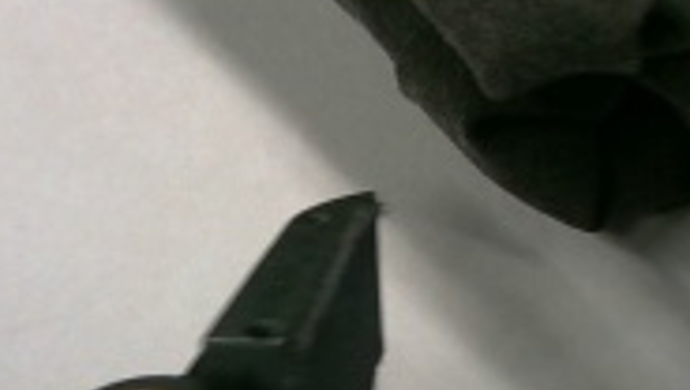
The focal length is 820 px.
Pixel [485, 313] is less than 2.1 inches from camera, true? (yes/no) No.
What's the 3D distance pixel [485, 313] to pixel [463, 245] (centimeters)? 1.2
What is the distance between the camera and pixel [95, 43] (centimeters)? 16.9
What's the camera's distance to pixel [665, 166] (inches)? 4.3
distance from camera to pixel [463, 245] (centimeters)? 12.9
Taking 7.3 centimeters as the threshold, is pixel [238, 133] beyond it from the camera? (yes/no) Yes.
